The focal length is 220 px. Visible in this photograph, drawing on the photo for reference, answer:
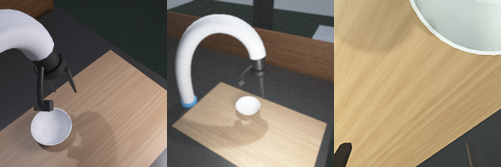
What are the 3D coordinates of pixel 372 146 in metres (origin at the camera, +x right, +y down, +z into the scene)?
(-0.073, 0.101, 0.351)

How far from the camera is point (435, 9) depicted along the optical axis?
0.599 feet

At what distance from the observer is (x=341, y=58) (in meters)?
0.26

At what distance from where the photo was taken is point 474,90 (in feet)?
0.81

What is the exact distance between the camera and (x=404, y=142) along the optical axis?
1.076 feet

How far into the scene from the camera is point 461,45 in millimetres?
180

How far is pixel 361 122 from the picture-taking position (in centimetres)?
32.2

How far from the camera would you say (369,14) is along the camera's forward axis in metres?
0.22

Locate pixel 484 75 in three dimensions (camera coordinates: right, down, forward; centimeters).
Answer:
(7.2, -0.8, 23.3)

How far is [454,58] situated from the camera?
0.23 metres

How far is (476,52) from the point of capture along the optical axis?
17.9 centimetres
